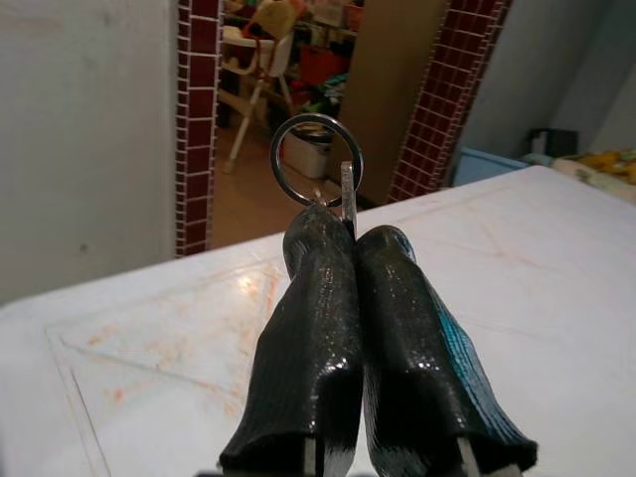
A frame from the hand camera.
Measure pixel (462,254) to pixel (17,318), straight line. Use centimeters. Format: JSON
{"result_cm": 33.9}

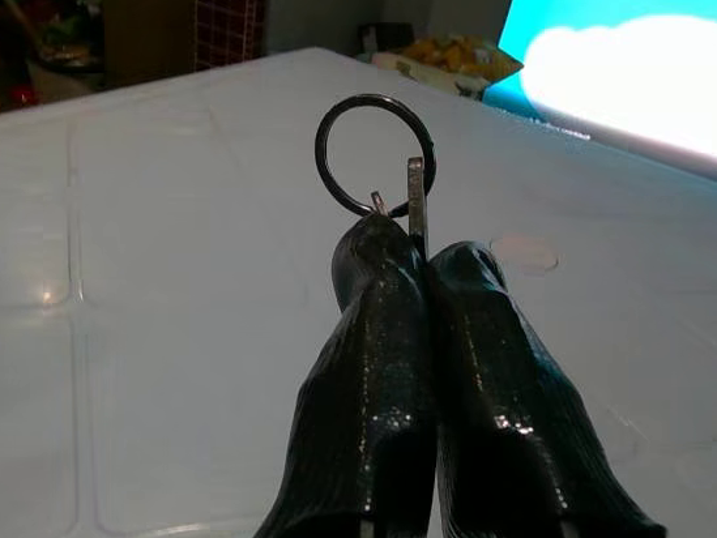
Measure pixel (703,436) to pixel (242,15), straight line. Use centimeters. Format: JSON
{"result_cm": 121.2}

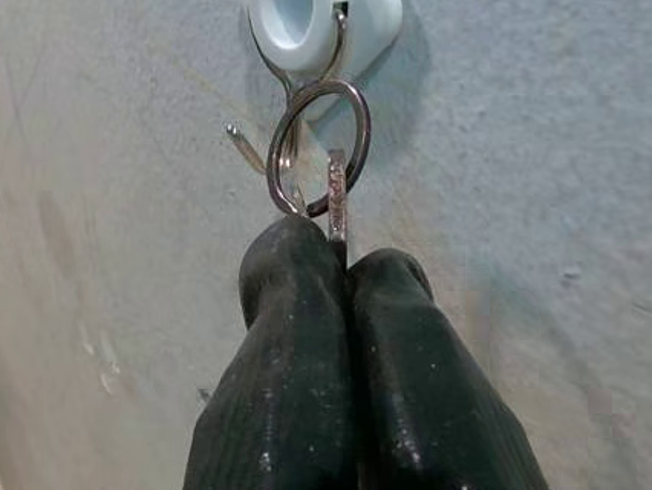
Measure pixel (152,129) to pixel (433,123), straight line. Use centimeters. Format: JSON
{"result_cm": 13.5}

